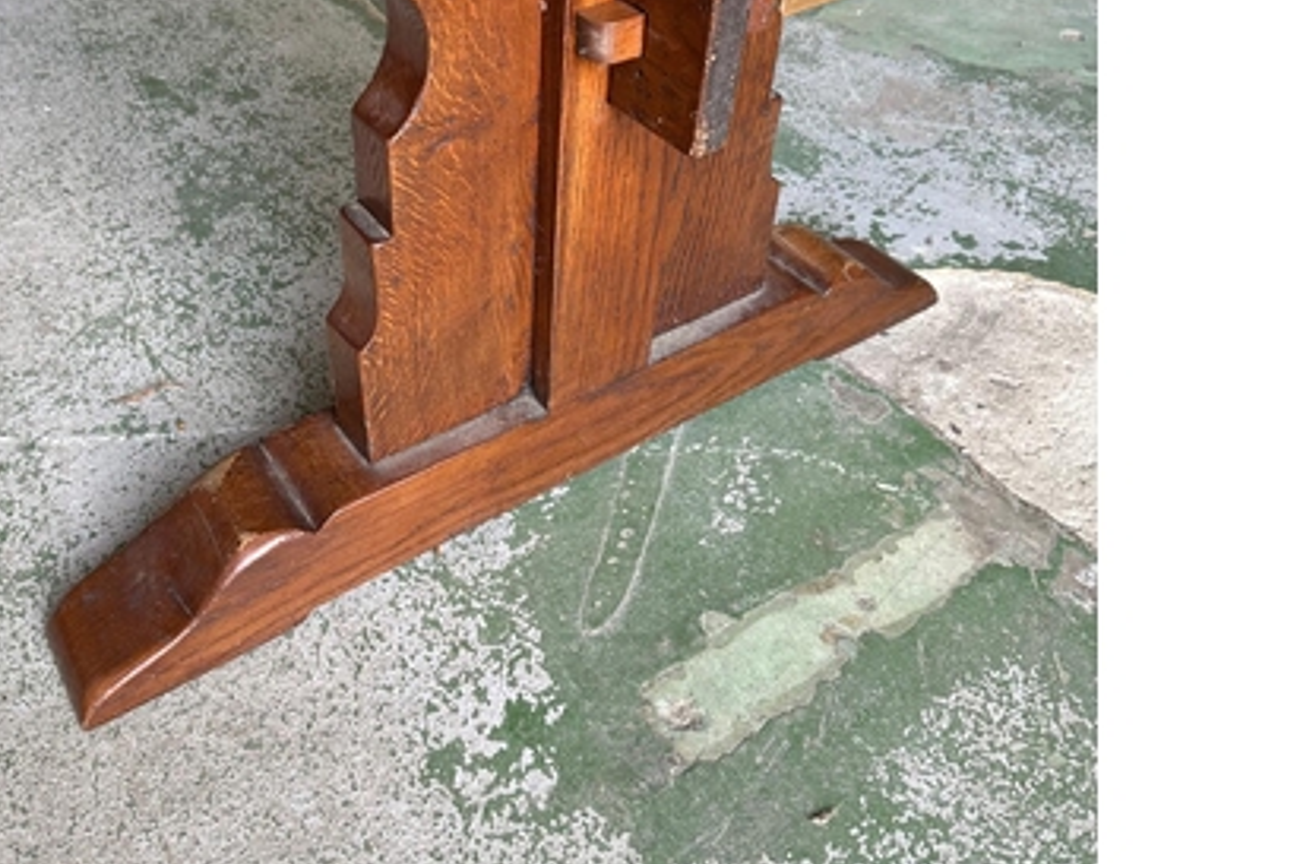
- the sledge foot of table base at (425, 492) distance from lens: 135.3 cm
